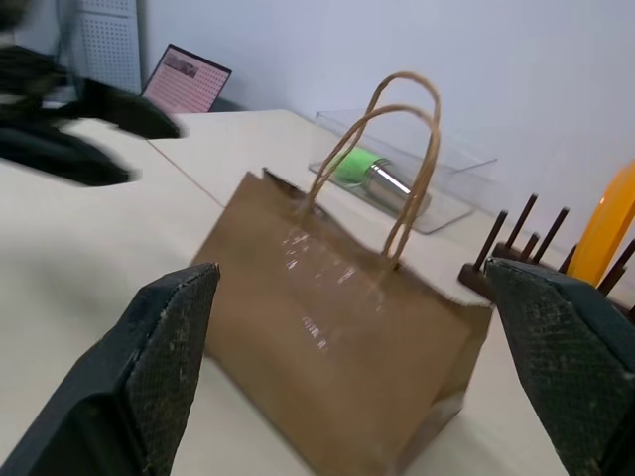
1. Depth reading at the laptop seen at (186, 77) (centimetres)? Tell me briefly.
It's 98.2 centimetres away.
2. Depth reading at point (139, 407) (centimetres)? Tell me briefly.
It's 6.2 centimetres away.
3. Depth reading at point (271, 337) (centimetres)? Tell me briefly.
It's 24.7 centimetres away.
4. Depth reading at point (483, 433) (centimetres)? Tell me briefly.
It's 27.9 centimetres away.
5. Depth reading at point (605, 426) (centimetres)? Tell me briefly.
It's 6.2 centimetres away.
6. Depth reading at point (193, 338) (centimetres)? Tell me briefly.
It's 8.4 centimetres away.
